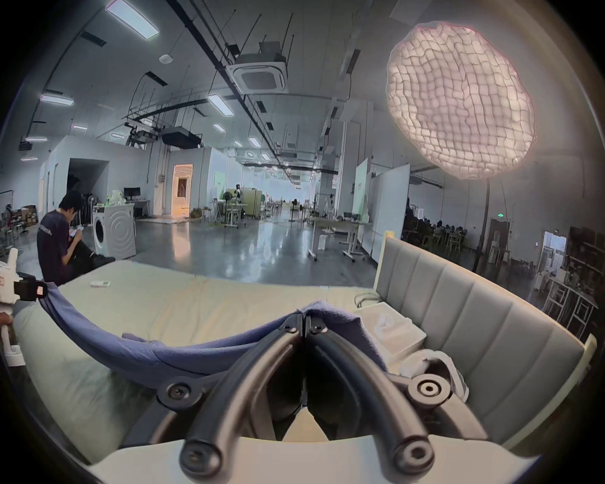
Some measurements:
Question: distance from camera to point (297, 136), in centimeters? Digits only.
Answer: 691.1

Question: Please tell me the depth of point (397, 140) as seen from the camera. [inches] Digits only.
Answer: 221.1

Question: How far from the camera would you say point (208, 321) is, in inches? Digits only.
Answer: 24.6

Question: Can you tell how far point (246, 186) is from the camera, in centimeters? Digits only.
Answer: 702.6

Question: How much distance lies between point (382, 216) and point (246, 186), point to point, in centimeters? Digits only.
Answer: 570.8

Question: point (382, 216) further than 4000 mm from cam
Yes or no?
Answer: no

